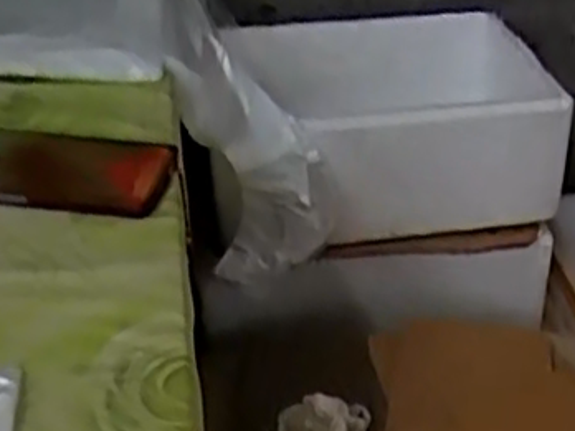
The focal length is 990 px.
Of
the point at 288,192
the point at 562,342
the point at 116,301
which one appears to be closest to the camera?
the point at 116,301

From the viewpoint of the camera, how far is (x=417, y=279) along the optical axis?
1079mm

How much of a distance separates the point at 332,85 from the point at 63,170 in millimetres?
560

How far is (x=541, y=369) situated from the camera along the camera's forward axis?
0.949m

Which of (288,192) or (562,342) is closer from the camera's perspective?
(288,192)

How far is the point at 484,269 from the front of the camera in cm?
109.5

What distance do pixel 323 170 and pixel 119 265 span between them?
1.366 ft

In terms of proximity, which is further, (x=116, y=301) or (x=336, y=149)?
(x=336, y=149)

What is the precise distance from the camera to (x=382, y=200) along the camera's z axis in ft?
3.357

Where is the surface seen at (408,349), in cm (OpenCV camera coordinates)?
(11.7, 12.8, 93.5)

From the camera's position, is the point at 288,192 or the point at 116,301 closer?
the point at 116,301

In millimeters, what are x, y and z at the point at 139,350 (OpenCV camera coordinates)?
(-76, 71, 524)

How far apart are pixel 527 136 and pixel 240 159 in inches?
12.23

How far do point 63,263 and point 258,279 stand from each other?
416mm

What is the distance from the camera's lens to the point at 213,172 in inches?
38.31

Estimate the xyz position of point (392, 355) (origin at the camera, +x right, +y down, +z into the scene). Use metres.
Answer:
(0.098, 0.131, 0.912)

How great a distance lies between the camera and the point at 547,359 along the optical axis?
3.213 feet

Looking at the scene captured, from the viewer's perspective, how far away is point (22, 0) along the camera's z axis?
2.640ft

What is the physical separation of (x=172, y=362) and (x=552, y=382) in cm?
52.7

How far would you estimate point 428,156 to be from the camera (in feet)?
3.324

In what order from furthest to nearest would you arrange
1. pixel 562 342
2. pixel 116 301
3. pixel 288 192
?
pixel 562 342, pixel 288 192, pixel 116 301

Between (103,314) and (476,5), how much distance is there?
0.842m

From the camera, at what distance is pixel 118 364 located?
51.9 cm
